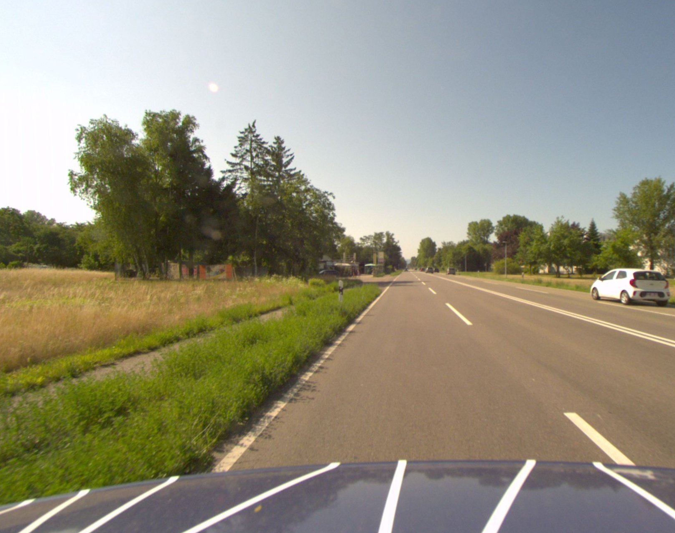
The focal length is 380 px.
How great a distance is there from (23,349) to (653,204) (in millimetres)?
76172

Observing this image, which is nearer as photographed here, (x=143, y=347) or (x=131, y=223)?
(x=143, y=347)

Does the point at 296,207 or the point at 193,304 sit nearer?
the point at 193,304

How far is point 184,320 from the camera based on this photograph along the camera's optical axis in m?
12.3

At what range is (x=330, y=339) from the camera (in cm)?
795

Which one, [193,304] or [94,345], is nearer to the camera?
[94,345]

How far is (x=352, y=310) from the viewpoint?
1289cm

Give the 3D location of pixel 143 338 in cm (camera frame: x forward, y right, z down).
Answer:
(1013, -451, 175)

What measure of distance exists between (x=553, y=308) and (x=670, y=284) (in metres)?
3.82

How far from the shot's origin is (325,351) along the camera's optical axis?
784 cm

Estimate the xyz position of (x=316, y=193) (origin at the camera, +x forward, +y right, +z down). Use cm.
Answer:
(4152, -179, -773)

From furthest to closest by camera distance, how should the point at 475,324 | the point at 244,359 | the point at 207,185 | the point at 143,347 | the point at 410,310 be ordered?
the point at 207,185 > the point at 410,310 > the point at 475,324 > the point at 143,347 > the point at 244,359

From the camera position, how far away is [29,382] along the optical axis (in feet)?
21.4

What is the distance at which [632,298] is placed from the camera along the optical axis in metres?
12.8

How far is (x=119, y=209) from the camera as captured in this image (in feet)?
133

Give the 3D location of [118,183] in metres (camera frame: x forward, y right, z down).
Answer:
(42.05, -20.83, -8.12)

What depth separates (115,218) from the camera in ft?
133

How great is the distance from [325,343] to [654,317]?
10651 millimetres

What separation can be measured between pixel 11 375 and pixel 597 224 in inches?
3335

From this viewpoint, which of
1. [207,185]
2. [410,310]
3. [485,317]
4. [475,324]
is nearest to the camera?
[475,324]

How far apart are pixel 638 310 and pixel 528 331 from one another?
7741 millimetres

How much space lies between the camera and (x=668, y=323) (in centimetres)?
909

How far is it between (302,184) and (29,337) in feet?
130
